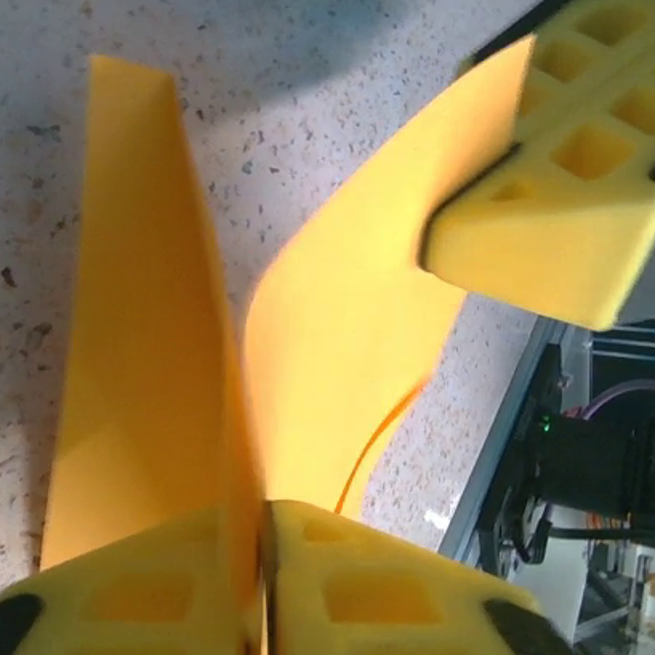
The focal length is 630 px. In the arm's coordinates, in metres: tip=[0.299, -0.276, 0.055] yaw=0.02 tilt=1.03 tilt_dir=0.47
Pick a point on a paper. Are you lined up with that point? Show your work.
Paper: at (143, 337)
Where the gripper would land, going straight down: (74, 473)
Error right in the picture ~ 0.015 m
Error up in the picture ~ 0.025 m
Picture right, in the arm's axes = (cos(yaw), sin(yaw)) = (cos(0.02), sin(0.02)) = (1.000, 0.020)
Picture up, in the arm's axes = (-sin(yaw), cos(yaw)) = (-0.020, 1.000)
Move = error right * picture right + error up * picture up = 0.015 * (1.000, 0.020) + 0.025 * (-0.020, 1.000) = (0.014, 0.025) m
Goal = tip + move = (0.299, -0.276) + (0.014, 0.025) = (0.313, -0.251) m
Length of the move = sqrt(0.014**2 + 0.025**2) = 0.029 m
Lined up (within 0.02 m)? 0.029 >= 0.02, so no
